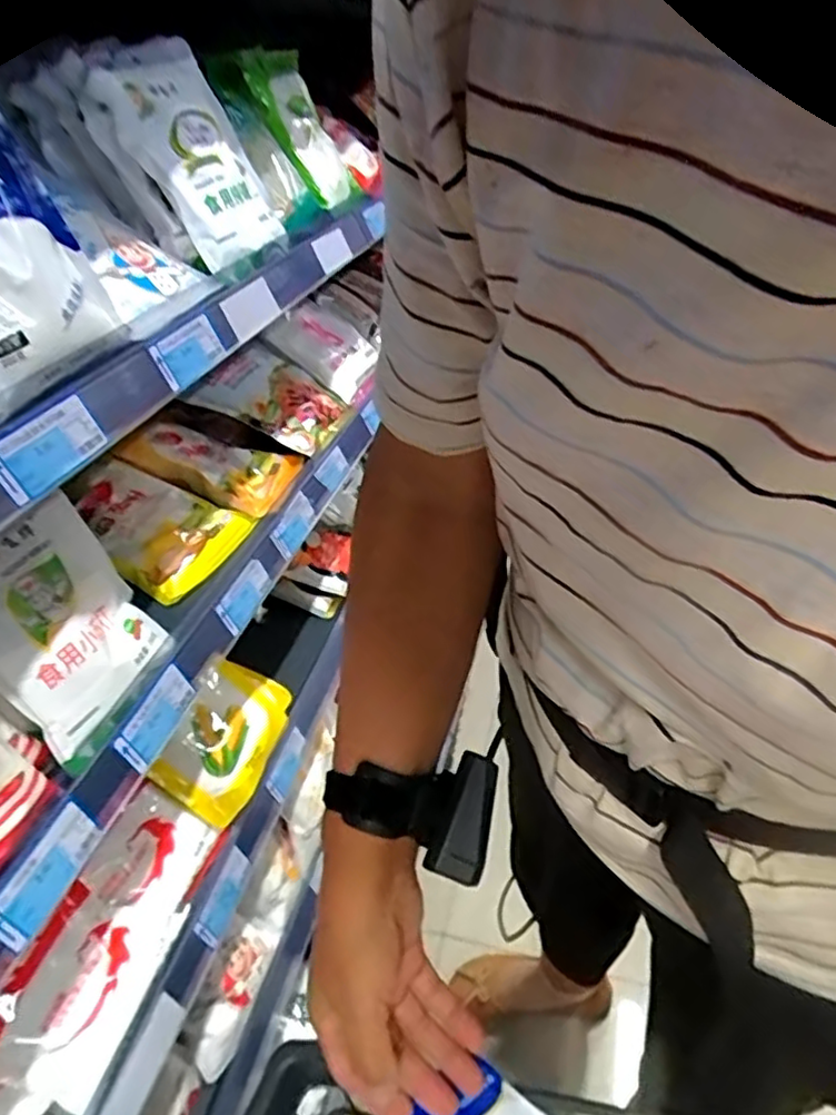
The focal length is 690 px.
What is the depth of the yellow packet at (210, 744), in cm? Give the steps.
Opposite edges: (261, 675), (186, 809)
Physical size ≈ 16.2 cm
Apparent size = sqrt((261 - 186)^2 + (809 - 675)^2) = 154 px
Distance from the camera = focal length * physical size / apparent size = 690 * 16.2 / 154 = 72.6 cm
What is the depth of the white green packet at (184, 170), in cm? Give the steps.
Opposite edges: (122, 46), (242, 259)
Physical size ≈ 21.1 cm
Apparent size = sqrt((242 - 122)^2 + (259 - 46)^2) = 244 px
Distance from the camera = focal length * physical size / apparent size = 690 * 21.1 / 244 = 59.7 cm
